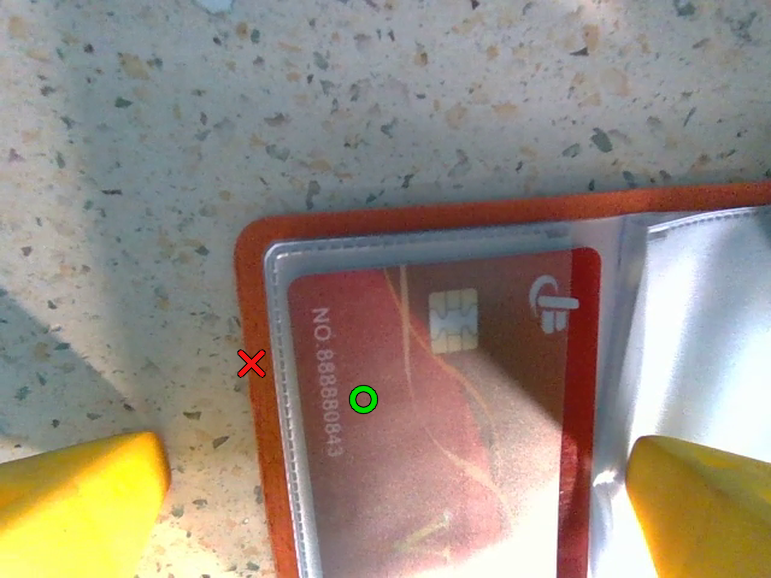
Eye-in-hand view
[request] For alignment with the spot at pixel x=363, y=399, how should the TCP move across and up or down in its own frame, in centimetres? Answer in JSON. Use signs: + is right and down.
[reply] {"right_cm": -0.5, "down_cm": -1.7}
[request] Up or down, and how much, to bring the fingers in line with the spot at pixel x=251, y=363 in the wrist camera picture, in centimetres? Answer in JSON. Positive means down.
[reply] {"down_cm": -2.0}
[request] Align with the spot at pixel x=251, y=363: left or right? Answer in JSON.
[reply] {"result": "left"}
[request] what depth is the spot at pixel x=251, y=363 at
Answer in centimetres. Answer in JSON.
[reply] {"result_cm": 8.9}
